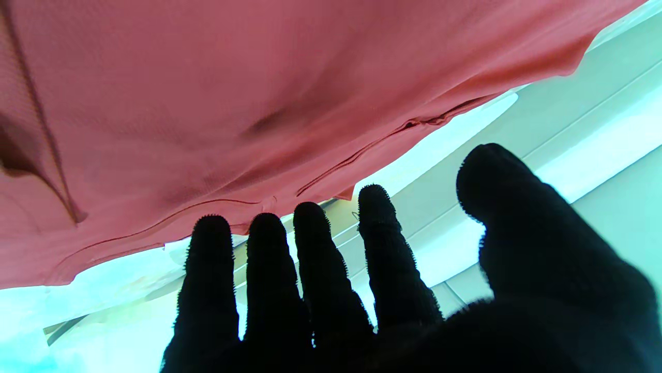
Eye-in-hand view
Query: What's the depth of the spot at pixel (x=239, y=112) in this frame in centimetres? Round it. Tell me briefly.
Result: Approximately 14cm.
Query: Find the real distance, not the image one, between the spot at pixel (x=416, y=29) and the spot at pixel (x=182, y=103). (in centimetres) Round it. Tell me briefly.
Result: I get 12cm.
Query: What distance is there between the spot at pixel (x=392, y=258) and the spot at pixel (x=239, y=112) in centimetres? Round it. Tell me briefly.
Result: The distance is about 10cm.
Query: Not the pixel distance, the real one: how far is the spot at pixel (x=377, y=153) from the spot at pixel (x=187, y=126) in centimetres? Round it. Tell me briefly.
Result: I'd say 23cm.
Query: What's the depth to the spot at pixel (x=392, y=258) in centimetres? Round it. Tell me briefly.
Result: Close to 11cm.
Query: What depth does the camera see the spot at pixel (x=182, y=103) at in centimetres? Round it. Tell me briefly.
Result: Maybe 12cm.
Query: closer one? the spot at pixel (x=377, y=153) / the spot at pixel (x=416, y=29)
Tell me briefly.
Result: Closer: the spot at pixel (x=416, y=29)
